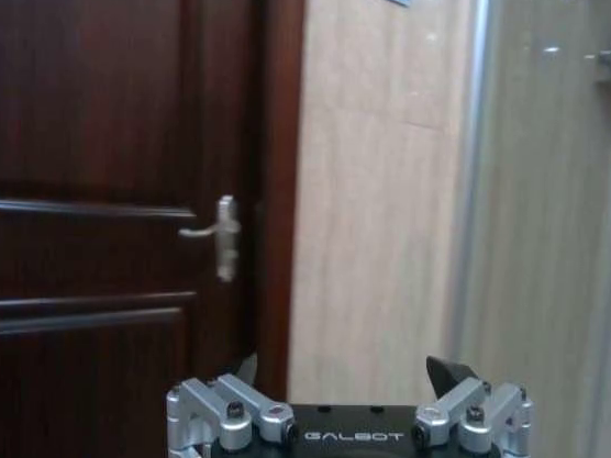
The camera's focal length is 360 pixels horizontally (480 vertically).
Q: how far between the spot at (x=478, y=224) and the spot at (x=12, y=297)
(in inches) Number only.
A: 41.1
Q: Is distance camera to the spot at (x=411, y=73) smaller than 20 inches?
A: no
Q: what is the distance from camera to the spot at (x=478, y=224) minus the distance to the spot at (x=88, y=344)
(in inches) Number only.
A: 8.1
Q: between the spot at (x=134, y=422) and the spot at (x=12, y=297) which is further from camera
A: spot at (x=134, y=422)
